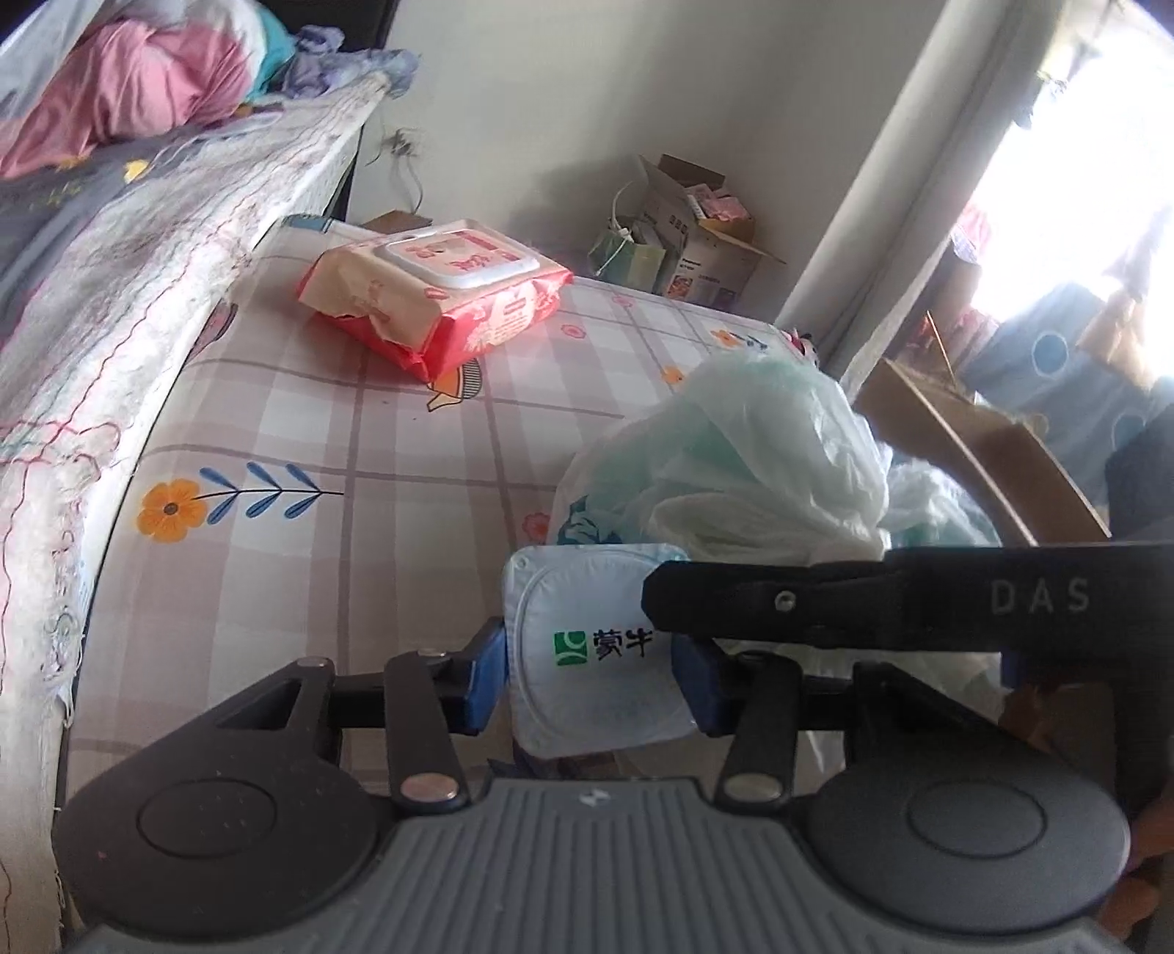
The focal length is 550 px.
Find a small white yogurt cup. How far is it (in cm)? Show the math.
Location: (598, 649)
Endpoints: (591, 545), (606, 752)
Apparent size = sqrt((606 - 591)**2 + (752 - 545)**2) = 208 px
Actual size ~ 5.9 cm
Distance from the camera = focal length * actual size / apparent size = 550 * 5.9 / 208 = 15.6 cm
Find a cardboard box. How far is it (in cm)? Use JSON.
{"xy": [697, 235], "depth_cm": 152.0}
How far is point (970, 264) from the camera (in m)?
1.53
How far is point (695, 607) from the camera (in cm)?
12.5
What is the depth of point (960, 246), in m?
1.51
